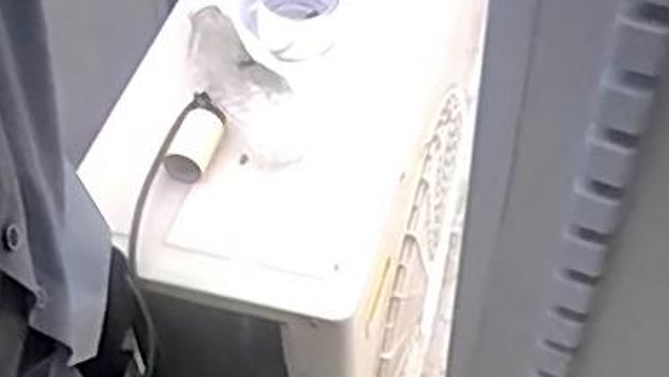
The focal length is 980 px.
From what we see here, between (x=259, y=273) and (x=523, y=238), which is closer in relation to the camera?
(x=523, y=238)

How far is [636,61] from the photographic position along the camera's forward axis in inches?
14.32

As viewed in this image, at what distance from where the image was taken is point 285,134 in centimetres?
95.3

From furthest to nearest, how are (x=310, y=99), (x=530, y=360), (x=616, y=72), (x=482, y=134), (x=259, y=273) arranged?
(x=310, y=99)
(x=259, y=273)
(x=530, y=360)
(x=482, y=134)
(x=616, y=72)

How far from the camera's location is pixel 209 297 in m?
0.85

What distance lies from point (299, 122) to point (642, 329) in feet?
1.37

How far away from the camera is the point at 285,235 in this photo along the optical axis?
884 mm

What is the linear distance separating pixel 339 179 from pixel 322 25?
0.21 metres

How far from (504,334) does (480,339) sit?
0.03 metres

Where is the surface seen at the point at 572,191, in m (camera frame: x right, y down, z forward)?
(0.104, 0.001, 0.433)

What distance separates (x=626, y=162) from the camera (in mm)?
408

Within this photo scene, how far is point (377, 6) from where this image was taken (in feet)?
3.68

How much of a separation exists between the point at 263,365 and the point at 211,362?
0.191 ft

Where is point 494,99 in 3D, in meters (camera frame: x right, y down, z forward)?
(0.072, -0.040, 0.446)

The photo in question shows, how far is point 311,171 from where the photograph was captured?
936 millimetres

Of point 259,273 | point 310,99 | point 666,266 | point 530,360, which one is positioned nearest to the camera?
point 530,360

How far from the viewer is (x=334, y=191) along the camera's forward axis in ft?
3.02

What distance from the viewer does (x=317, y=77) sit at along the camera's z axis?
3.363 feet

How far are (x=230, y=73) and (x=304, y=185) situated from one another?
15.0 centimetres

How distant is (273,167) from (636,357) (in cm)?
38.8

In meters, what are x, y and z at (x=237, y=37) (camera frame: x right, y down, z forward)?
(-0.101, -0.157, 1.005)

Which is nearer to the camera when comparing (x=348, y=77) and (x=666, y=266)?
(x=666, y=266)
